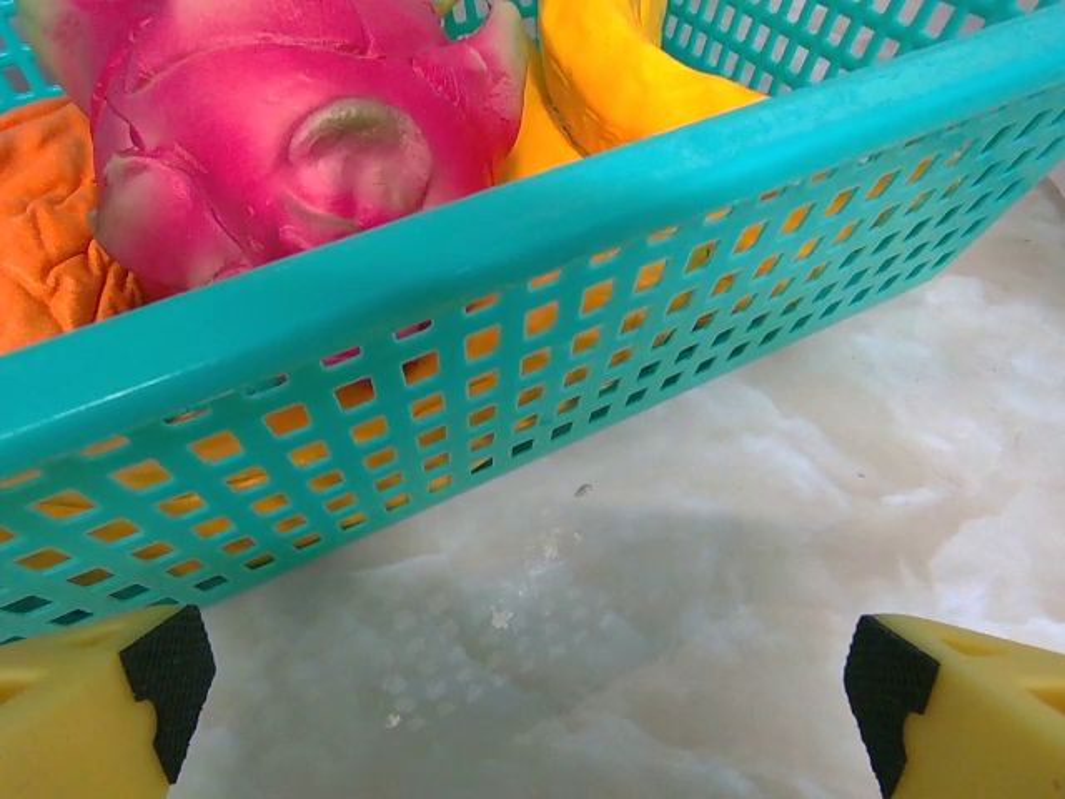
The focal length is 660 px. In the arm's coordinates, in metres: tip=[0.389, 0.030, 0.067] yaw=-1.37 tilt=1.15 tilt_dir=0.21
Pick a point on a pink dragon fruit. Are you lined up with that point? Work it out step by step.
Pink dragon fruit: at (283, 133)
Where the gripper would land, going straight down: (530, 737)
Error right in the image ~ -0.044 m
Error up in the image ~ 0.079 m
Image right, in the arm's axes = (cos(yaw), sin(yaw)) = (cos(-1.37), sin(-1.37)) = (0.199, -0.980)
Image up, in the arm's axes = (-sin(yaw), cos(yaw)) = (0.980, 0.199)
Move = error right * image right + error up * image up = -0.044 * (0.199, -0.980) + 0.079 * (0.980, 0.199) = (0.069, 0.059) m
Goal = tip + move = (0.389, 0.030) + (0.069, 0.059) = (0.458, 0.089) m
Length of the move = sqrt(0.069**2 + 0.059**2) = 0.091 m
Lined up (within 0.02 m)? 0.091 >= 0.02, so no
